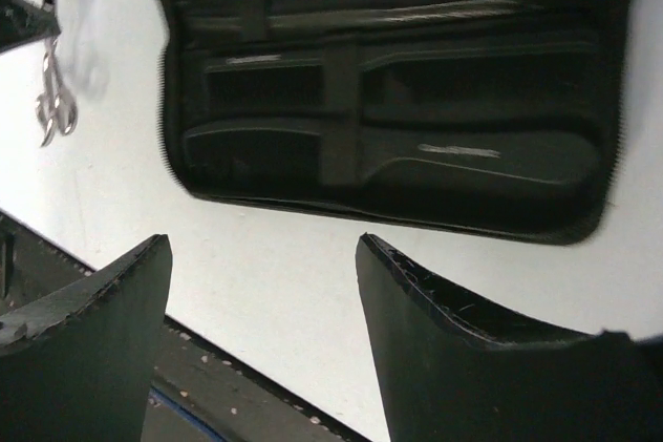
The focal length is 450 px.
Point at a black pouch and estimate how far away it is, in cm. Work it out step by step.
Position in the image: (392, 68)
Edges: (163, 90), (619, 90)
Size in pixels = 619 − 163 = 456 px
Real size ≈ 21.9 cm
Depth = focal length × real size ÷ size in pixels = 450 × 21.9 ÷ 456 = 21.6 cm
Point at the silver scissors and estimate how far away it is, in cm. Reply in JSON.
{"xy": [56, 101], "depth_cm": 35.1}
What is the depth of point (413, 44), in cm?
19.4
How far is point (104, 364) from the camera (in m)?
0.088
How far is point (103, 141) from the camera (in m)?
0.328
